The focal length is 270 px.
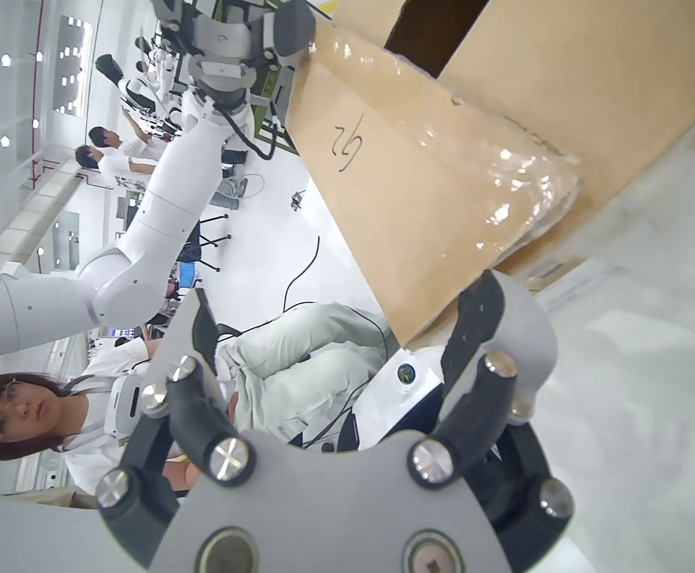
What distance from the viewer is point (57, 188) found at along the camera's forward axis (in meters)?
4.526

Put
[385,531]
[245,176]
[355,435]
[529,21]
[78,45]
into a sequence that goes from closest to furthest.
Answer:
[385,531]
[529,21]
[355,435]
[245,176]
[78,45]

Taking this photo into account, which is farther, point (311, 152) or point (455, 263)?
point (311, 152)

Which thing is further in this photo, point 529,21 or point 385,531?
point 529,21

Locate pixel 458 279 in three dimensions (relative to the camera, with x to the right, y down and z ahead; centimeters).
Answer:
(5.4, -0.3, 13.1)

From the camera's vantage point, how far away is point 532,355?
7.6 centimetres

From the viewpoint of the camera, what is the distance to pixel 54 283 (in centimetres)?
32.3

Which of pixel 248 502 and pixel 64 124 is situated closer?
pixel 248 502

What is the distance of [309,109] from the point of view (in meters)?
0.262

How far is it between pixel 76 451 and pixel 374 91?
0.980 meters

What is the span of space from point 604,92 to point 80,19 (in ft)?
25.783

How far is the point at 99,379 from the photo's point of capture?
2.304 feet

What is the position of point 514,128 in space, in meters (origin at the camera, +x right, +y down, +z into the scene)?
(0.072, -0.068, 0.109)

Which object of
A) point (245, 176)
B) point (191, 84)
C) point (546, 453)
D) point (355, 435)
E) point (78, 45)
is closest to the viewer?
point (546, 453)

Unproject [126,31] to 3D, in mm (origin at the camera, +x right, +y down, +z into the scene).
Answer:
(-4123, -4739, 4148)

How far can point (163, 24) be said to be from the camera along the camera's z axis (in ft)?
0.677

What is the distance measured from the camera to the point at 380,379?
0.733 m

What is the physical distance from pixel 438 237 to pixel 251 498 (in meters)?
0.131

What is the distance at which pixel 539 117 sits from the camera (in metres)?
0.105

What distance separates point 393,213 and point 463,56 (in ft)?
0.302

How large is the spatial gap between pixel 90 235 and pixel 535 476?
23.496 ft

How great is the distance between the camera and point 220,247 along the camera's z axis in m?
3.486

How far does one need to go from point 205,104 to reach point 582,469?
1.701ft
